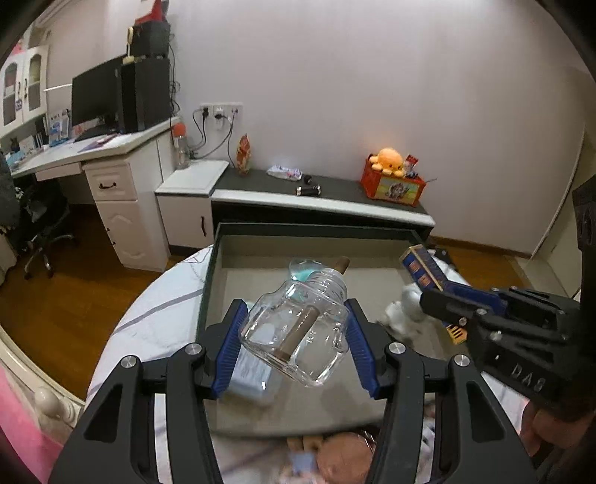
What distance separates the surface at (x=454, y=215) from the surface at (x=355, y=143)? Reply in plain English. 102.1 cm
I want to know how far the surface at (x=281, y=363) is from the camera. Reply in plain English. Looks like 9.7 cm.
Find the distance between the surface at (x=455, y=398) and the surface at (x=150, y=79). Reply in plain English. Close to 127.3 cm.
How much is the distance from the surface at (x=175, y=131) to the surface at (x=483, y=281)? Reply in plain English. Roughly 234.7 cm.
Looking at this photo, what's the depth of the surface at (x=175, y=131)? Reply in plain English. 99.4 cm, roughly.
